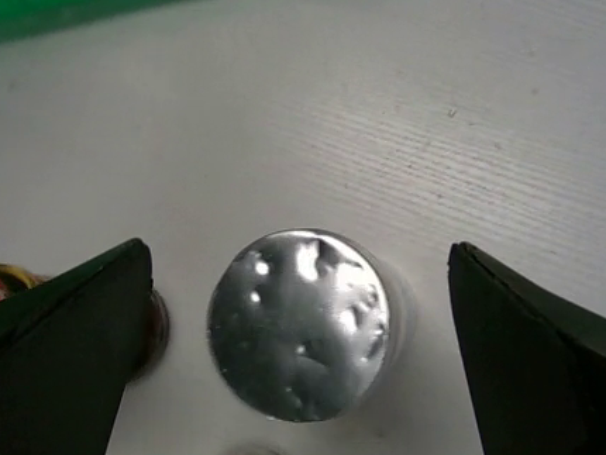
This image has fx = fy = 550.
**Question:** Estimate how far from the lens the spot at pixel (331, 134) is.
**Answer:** 32.5 cm

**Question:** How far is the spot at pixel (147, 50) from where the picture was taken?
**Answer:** 36.1 cm

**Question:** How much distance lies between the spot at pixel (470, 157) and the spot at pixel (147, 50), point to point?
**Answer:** 21.9 cm

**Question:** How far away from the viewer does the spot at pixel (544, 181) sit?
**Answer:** 29.4 cm

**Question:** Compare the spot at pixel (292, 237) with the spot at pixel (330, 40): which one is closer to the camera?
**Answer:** the spot at pixel (292, 237)

